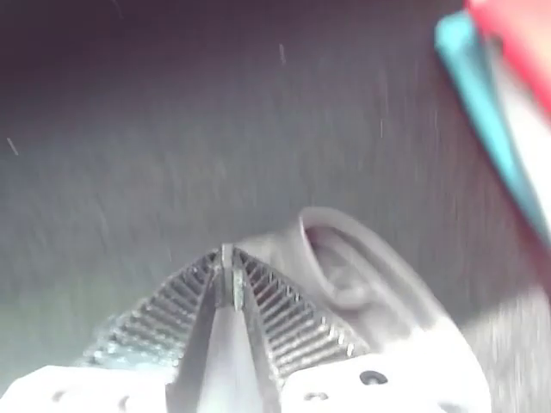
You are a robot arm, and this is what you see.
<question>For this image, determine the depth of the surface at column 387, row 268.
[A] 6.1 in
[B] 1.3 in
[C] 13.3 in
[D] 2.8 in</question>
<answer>[A] 6.1 in</answer>
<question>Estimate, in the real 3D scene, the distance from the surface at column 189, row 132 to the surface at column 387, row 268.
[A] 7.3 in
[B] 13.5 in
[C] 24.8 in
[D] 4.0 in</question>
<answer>[D] 4.0 in</answer>
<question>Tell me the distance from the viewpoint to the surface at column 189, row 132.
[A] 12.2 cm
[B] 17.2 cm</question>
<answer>[B] 17.2 cm</answer>
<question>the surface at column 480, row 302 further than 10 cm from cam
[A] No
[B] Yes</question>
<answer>[B] Yes</answer>
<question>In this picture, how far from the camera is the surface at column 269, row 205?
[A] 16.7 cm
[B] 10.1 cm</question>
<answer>[A] 16.7 cm</answer>
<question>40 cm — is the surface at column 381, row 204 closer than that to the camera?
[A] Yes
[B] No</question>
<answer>[A] Yes</answer>
